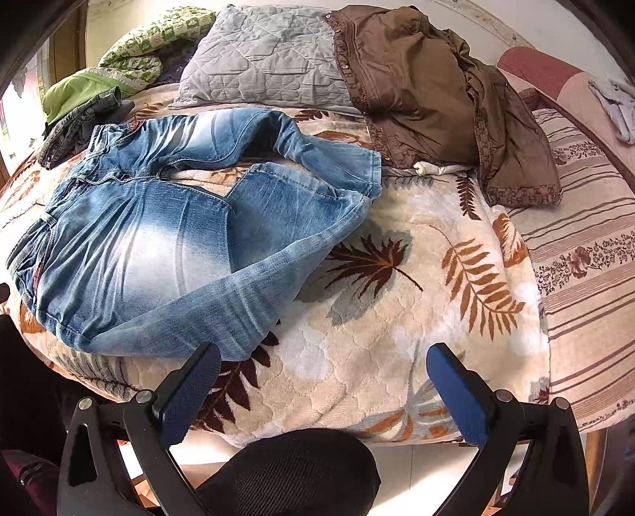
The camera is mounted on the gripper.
[request] Distance, the surface at [168, 269] to the surface at [462, 102], in centimetres? Roughly is fine.
[reply] Roughly 54 centimeters.
[request] is the surface at [245, 201] further away than 20 centimeters from cam
[reply] Yes
[request] How much distance separates the camera from the surface at [235, 87], in centimetres? Roughly is fine.
[reply] Approximately 44 centimeters.
[request] Estimate the camera's range to the surface at [462, 102]. Answer in centimetres. Roughly is fine.
[reply] It's about 35 centimeters away.
[request] For my depth test, please say which of the surface at [182, 309] and the surface at [168, 269] is the farther object.
[reply] The surface at [168, 269] lies farther out.
[request] Camera-to-surface at [327, 401] range, in centimetres? Roughly is fine.
[reply] It's 16 centimeters away.
[request] What's the camera's distance to the surface at [169, 315], in centimetres? Roughly is fine.
[reply] Roughly 14 centimeters from the viewpoint.
[request] What's the spatial distance between the surface at [245, 201] and the surface at [327, 401], in centimetres? Roughly is fine.
[reply] approx 21 centimeters
